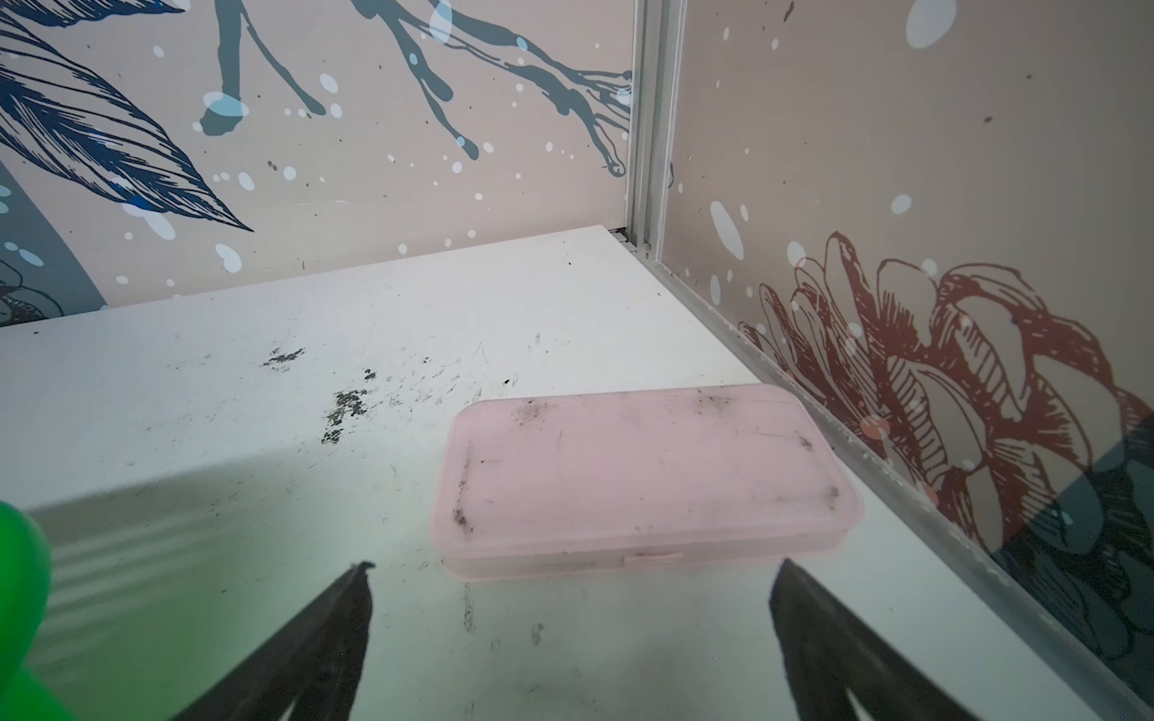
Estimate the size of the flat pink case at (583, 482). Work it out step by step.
Real span ≈ 19.9 cm
Opposite edges: (438, 494), (840, 462)
Span in the image = √((840 - 438)² + (494 - 462)²) = 403 px
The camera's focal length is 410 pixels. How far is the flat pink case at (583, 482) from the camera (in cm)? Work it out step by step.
Depth = focal length × real span / span in the image = 410 × 19.9 / 403 = 20.2 cm
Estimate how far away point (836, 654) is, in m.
0.07
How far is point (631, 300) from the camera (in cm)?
37.7
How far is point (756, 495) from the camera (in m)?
0.19
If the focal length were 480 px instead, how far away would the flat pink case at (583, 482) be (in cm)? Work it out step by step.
Depth = focal length × real span / span in the image = 480 × 19.9 / 403 = 23.7 cm
